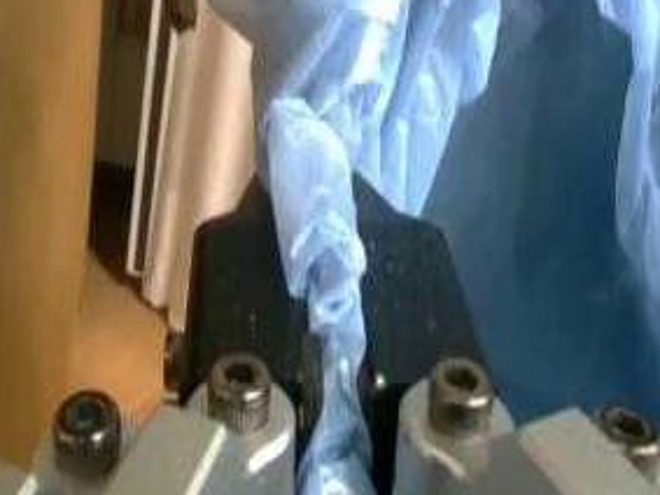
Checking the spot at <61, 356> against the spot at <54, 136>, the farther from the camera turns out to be the spot at <61, 356>.
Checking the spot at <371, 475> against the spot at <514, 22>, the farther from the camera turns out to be the spot at <514, 22>.
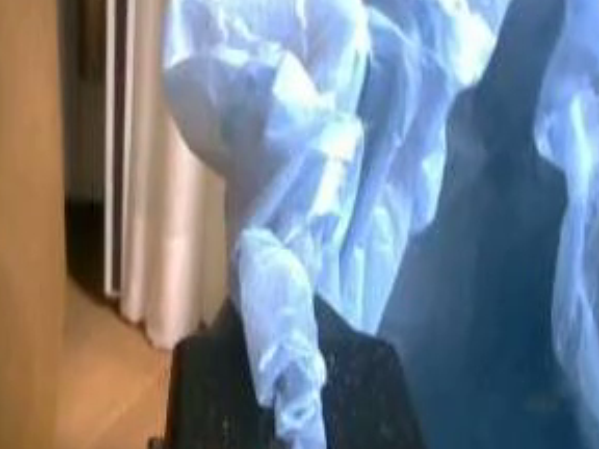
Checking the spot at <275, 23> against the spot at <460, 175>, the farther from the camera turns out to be the spot at <460, 175>.
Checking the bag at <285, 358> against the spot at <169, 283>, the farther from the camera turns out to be the spot at <169, 283>.
